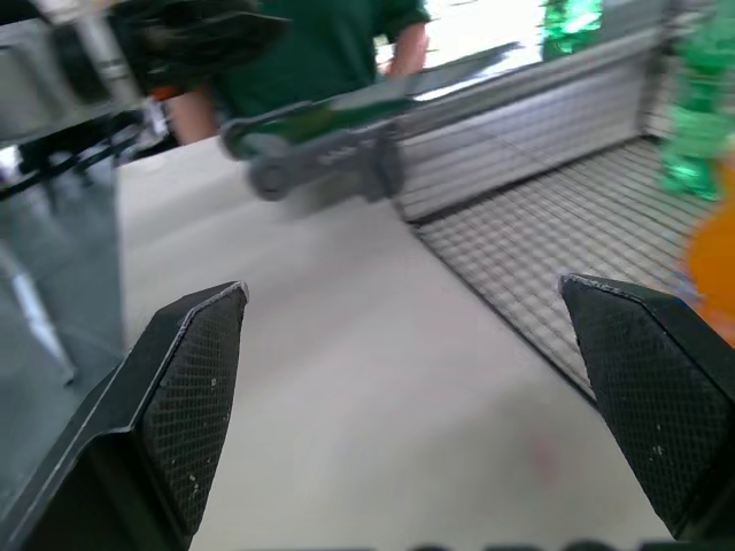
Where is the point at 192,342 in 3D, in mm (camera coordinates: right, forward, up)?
(-27, 72, -11)

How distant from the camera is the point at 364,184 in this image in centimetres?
40.5

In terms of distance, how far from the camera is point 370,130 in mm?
372

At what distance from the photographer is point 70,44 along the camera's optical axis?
25.6 cm

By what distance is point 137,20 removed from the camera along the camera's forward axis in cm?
25.5

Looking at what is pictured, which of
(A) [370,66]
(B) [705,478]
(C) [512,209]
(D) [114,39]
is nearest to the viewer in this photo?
(B) [705,478]

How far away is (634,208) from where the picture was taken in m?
0.353

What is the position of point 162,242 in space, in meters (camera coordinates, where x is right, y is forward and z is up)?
(-0.194, 0.441, 0.031)

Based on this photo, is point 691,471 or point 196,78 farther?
point 196,78

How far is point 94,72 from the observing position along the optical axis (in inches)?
10.42

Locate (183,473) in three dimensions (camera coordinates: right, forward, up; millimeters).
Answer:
(-26, 65, -29)

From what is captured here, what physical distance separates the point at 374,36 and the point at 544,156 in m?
0.608

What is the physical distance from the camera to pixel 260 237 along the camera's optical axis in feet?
1.356

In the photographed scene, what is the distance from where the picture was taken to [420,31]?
2.995 feet

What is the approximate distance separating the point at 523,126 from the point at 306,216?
0.236 m

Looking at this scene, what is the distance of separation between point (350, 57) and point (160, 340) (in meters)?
0.899

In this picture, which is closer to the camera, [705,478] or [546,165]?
[705,478]

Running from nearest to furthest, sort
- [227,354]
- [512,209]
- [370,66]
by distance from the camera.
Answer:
1. [227,354]
2. [512,209]
3. [370,66]

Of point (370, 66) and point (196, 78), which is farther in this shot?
point (370, 66)

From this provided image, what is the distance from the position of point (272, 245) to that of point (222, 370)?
32.6 centimetres

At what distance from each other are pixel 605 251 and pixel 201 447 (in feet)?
1.054

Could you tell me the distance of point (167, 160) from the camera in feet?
1.995
